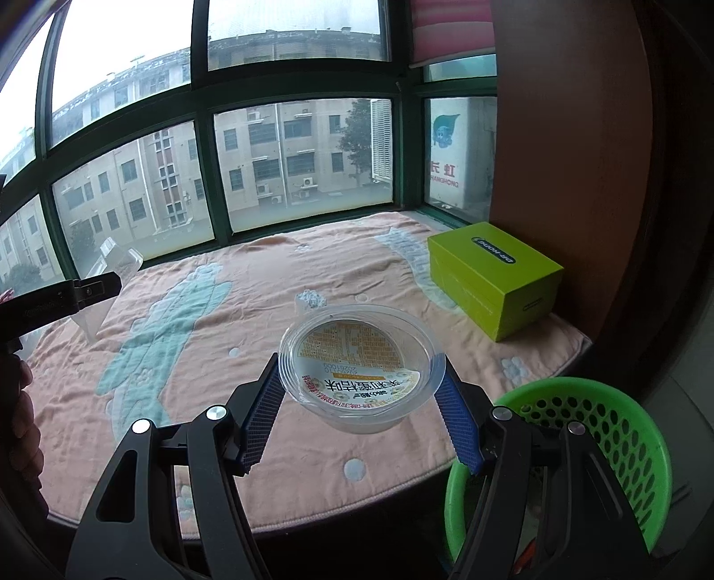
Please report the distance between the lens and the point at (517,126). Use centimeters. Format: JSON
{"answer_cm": 35.9}

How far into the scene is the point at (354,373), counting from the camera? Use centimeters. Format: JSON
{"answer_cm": 11.1}

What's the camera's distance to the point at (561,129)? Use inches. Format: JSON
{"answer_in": 11.2}

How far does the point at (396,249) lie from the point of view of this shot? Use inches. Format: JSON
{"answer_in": 25.7}

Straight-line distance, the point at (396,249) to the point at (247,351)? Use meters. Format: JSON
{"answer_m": 0.417}

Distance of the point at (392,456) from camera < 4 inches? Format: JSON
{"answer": false}

